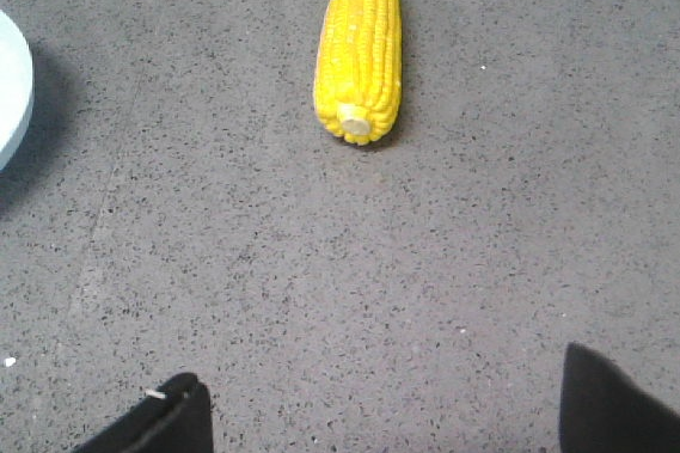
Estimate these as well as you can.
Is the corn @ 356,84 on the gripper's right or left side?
Horizontally, the corn @ 356,84 is offset from the gripper to the left.
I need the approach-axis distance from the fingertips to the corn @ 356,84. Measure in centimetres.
The axial distance from the jaws to the corn @ 356,84 is 24.4 centimetres.
